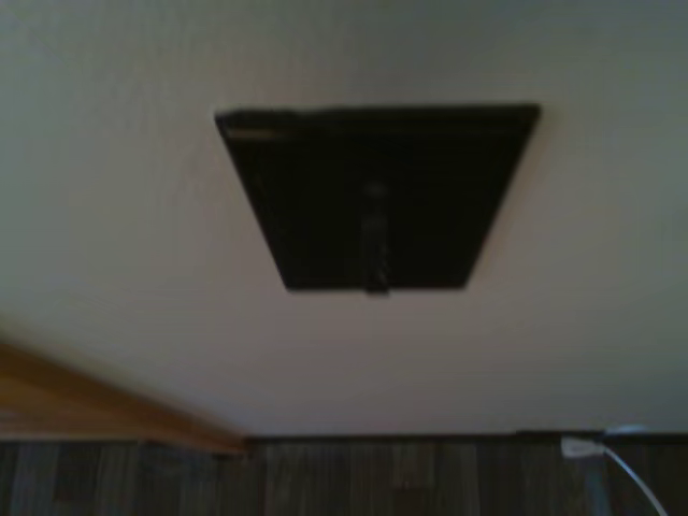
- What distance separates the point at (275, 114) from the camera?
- 4.9 inches.
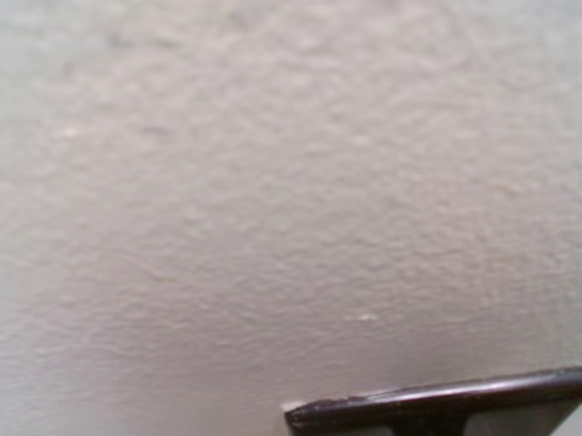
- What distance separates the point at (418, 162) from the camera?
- 2.6 inches.
